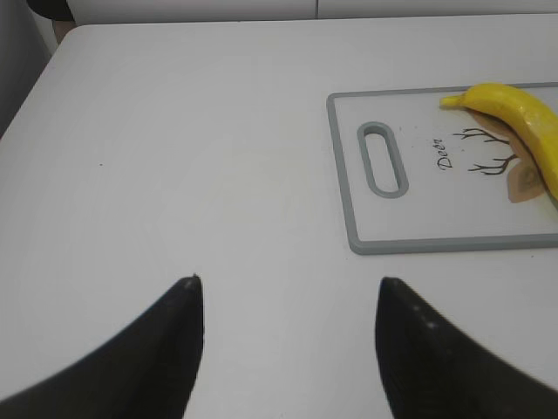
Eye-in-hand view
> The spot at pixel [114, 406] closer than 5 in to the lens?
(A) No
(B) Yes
B
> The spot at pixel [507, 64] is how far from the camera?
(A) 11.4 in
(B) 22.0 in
B
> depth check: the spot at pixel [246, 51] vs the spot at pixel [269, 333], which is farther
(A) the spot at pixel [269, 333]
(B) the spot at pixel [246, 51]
B
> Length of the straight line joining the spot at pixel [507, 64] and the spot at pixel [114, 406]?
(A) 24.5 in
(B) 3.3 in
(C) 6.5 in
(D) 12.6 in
A
